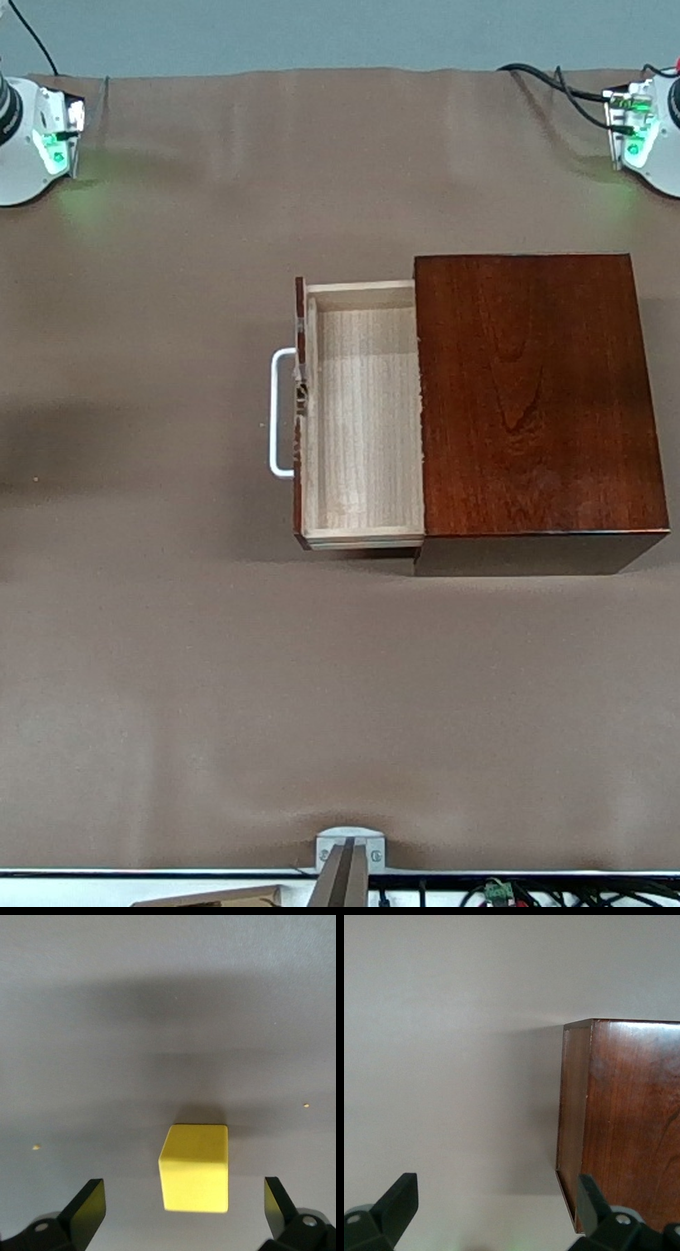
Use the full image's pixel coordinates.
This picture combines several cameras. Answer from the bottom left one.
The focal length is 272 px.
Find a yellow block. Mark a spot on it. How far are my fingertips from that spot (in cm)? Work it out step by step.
Where the fingertips would meet: at (185, 1182), depth ≈ 16.4 cm
Yellow block: at (194, 1168), depth ≈ 18.8 cm
Ahead = object depth - fingertip depth = 18.8 - 16.4 = 2.4 cm
Right of the fingertips ≈ 0.5 cm
Down from the fingertips ≈ -0.1 cm
Distance = √(ahead² + right² + down²) = √(2.4² + 0.5² + (-0.1)²) = 2.5 cm
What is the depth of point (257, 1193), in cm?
25.5
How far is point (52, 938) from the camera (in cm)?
18.3
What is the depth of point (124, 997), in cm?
19.5
